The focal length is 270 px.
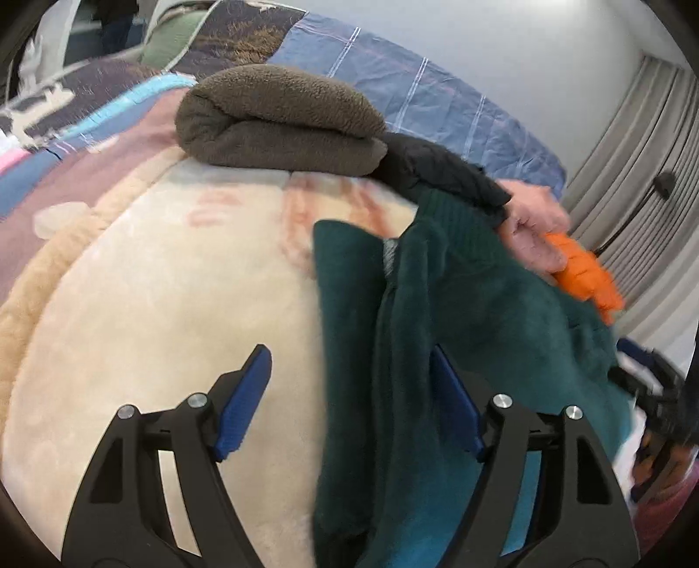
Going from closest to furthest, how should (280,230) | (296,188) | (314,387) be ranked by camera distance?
(314,387) < (280,230) < (296,188)

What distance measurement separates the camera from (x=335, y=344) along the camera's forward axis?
137 mm

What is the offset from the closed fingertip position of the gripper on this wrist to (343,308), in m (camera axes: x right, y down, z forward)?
(-0.003, -0.019, 0.019)

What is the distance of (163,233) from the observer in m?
0.167

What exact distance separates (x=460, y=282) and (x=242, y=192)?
0.673 ft

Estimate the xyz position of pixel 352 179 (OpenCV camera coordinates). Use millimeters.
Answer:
(5, -129, 325)

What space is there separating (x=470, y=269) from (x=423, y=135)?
2.955 ft

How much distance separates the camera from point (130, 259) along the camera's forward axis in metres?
0.140

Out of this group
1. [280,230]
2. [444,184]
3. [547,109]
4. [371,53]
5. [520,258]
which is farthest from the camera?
[547,109]

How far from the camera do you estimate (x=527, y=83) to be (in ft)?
2.894

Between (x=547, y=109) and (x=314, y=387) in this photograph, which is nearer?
(x=314, y=387)

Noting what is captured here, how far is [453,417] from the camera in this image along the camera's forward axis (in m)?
0.080

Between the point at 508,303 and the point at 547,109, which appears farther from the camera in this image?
the point at 547,109

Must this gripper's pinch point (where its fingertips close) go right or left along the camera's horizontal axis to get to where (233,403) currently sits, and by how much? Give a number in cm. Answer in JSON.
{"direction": "left", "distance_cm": 3.6}

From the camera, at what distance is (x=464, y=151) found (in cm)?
91.4

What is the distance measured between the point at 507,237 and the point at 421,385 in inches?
15.41

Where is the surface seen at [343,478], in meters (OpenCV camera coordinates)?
(-0.003, 0.087, 0.094)

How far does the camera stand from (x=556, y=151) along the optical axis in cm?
113.6

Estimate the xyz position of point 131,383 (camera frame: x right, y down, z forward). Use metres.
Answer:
(-0.110, 0.052, 0.093)

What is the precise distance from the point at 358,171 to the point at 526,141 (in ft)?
3.932

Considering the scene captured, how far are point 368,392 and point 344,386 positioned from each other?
0.012 metres

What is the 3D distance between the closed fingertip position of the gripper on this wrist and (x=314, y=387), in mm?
32

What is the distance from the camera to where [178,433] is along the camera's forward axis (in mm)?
53

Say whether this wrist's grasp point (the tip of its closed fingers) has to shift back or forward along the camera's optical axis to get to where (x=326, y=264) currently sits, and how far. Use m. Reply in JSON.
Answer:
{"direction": "forward", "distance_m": 0.038}

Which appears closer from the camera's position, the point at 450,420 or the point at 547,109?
the point at 450,420

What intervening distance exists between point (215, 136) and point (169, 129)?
0.497ft

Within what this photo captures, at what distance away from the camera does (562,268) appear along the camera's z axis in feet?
1.403
